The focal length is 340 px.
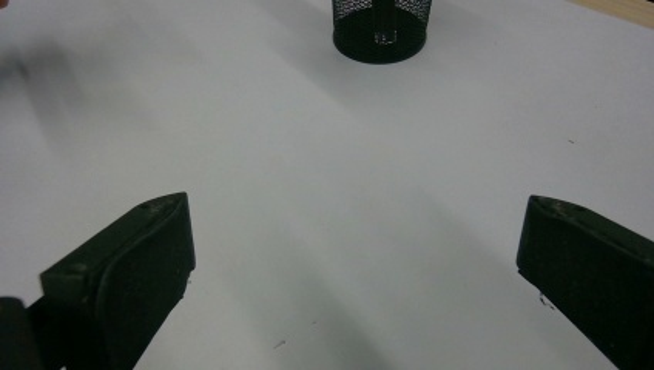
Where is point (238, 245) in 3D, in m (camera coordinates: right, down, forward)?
(-0.051, 0.035, 0.194)

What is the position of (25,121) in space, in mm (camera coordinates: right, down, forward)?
(-244, -52, 271)

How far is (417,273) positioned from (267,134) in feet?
0.46

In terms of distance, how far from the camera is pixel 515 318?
16.1cm

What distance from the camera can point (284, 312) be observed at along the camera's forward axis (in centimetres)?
17.0

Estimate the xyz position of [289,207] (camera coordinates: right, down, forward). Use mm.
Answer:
(-23, 14, 206)

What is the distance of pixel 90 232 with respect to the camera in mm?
206

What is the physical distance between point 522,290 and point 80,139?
31.1 centimetres

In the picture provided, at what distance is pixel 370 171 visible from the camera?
21.7cm

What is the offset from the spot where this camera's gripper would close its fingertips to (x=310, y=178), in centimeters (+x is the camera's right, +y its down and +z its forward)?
(-1.9, -1.1, 10.6)

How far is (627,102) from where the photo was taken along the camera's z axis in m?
0.24

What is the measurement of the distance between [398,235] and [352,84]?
0.444ft

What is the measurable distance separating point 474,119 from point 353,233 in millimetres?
124

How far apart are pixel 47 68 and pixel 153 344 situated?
0.970 feet

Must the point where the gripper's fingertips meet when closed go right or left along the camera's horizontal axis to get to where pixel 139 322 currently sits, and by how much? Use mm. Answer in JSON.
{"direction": "left", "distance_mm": 44}

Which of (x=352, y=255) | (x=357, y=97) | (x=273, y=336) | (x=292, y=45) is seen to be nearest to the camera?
(x=273, y=336)

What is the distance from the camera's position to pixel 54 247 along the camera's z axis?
0.660 feet

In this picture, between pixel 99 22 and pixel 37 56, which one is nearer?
pixel 37 56

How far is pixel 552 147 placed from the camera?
0.22 meters

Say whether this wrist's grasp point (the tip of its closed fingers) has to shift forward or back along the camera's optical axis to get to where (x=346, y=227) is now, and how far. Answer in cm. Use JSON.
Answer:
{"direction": "forward", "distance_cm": 8.3}

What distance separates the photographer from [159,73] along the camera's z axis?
29.6 cm

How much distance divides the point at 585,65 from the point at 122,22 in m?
0.43

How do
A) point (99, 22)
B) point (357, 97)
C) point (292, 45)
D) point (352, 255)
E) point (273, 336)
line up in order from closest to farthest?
1. point (273, 336)
2. point (352, 255)
3. point (357, 97)
4. point (292, 45)
5. point (99, 22)

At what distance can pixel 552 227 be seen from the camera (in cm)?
7.6

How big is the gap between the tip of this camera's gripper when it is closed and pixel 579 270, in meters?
0.06

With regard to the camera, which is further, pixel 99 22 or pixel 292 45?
pixel 99 22

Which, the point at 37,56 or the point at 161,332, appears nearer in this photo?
the point at 161,332
